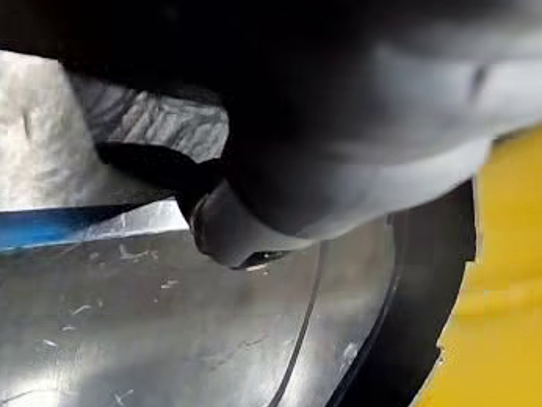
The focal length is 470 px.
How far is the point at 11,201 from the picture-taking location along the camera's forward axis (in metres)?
0.094

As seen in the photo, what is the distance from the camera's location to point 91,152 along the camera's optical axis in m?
0.104

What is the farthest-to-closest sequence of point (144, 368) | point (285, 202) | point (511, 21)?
point (144, 368)
point (285, 202)
point (511, 21)

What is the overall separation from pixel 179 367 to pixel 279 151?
75mm

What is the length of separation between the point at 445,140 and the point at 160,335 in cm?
8.3

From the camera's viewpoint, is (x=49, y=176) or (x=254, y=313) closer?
(x=49, y=176)

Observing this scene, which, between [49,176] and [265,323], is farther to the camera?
[265,323]

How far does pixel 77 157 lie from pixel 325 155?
59 millimetres

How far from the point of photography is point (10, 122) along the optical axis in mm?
93

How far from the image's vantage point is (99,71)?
4.05 inches

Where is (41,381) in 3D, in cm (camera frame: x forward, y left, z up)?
(9.8, 5.2, -4.0)

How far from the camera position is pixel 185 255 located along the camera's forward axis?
0.122 meters

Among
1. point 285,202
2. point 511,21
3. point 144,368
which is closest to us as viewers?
point 511,21

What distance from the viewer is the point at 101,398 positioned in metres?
0.107

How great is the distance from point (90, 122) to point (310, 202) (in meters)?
0.056

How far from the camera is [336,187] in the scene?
75 mm

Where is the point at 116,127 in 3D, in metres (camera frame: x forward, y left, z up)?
(0.107, 0.036, 0.018)

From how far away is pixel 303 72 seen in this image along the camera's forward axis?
0.066 meters

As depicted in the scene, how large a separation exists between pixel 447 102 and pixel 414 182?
0.046ft

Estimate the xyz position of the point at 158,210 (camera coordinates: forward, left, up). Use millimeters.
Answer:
(116, 28, -2)

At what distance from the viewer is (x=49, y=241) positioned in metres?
0.099

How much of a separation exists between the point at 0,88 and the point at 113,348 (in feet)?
0.210
